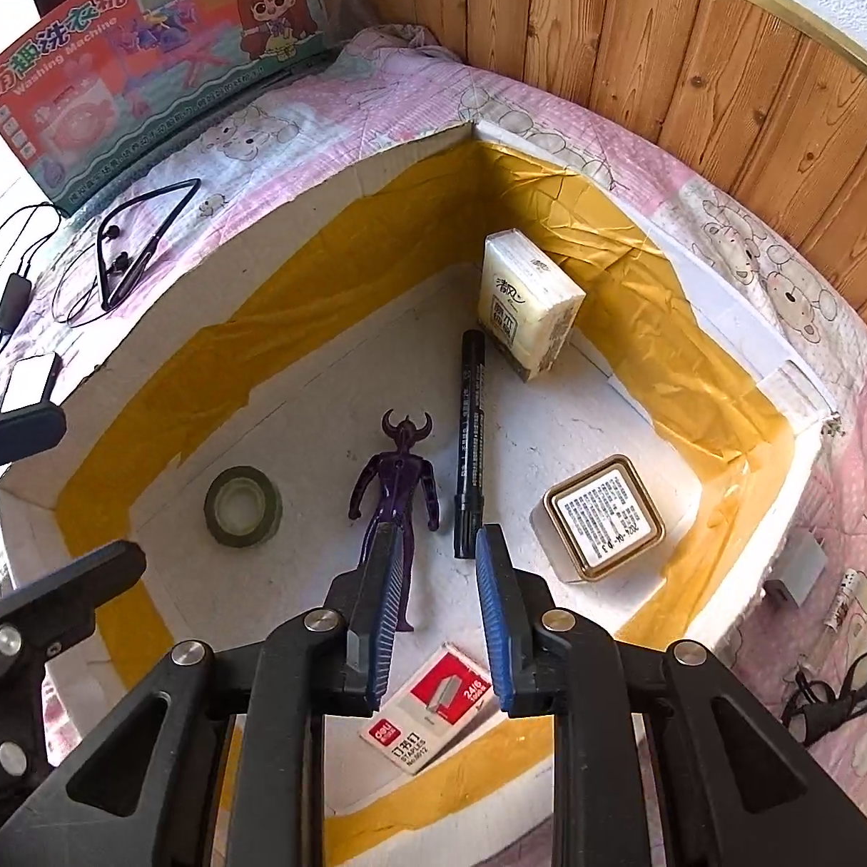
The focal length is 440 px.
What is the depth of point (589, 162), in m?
0.334
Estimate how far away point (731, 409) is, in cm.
17.9
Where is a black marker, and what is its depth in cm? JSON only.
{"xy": [470, 459], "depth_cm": 23.3}
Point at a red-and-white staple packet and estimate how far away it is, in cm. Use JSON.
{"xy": [442, 698], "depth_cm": 18.7}
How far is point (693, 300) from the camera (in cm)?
16.2
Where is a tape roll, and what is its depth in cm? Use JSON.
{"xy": [244, 504], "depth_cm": 23.5}
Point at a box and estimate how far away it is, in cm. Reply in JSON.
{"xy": [529, 305], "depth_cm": 20.4}
